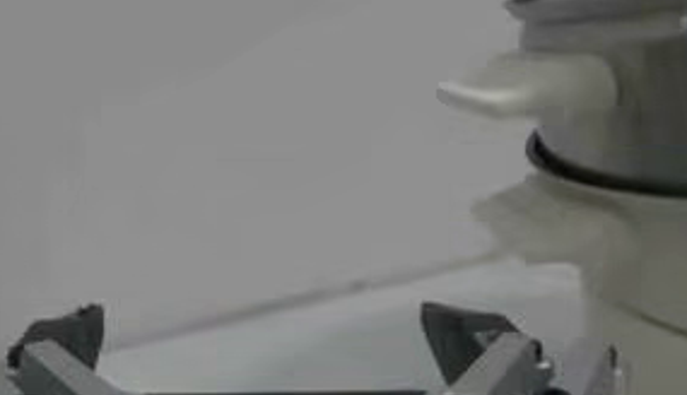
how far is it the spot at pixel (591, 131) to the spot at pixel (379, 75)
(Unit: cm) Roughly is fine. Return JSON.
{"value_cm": 34}
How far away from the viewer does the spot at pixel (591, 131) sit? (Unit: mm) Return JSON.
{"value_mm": 317}
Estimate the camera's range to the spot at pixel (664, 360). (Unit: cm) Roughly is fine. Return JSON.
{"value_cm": 33}
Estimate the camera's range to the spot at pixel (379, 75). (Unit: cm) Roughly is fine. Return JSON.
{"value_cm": 64}
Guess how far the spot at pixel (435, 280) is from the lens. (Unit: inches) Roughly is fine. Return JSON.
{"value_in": 26}
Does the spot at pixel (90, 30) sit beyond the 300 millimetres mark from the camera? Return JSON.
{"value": true}
